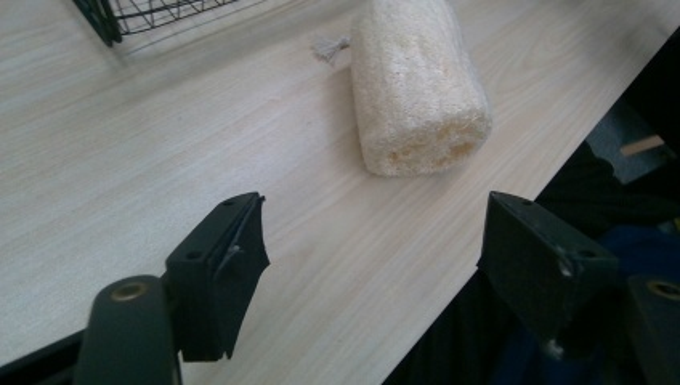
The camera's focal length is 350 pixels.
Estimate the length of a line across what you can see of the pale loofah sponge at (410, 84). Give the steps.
Real size ≈ 5.6 cm
Edge pixels: (355, 91), (475, 78)
Apparent size = √((475 − 355)² + (91 − 78)²) = 121 px
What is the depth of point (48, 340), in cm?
13.1
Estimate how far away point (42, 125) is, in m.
0.151
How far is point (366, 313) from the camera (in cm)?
17.3
